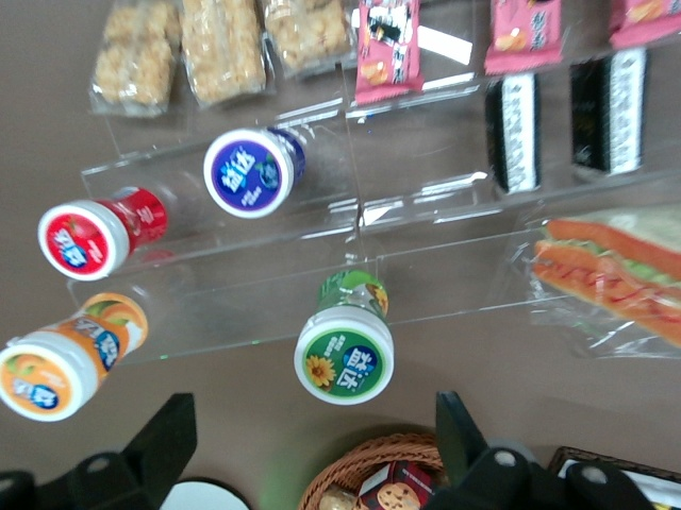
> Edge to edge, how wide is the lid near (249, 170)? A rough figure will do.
Around 2 inches.
